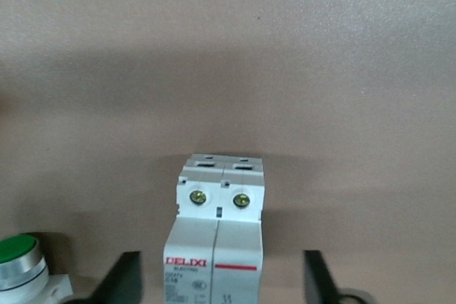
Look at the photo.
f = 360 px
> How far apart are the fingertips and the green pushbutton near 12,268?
10.8 centimetres
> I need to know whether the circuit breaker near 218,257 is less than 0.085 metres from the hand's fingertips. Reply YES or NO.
YES
